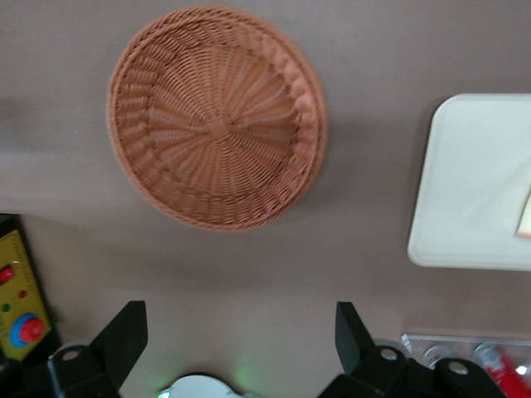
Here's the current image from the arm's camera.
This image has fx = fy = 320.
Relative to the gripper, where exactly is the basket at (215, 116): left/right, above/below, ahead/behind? left by 0.060m, up by 0.124m, forward by 0.315m
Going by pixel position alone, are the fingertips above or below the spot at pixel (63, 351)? above
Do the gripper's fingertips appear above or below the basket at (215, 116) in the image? below
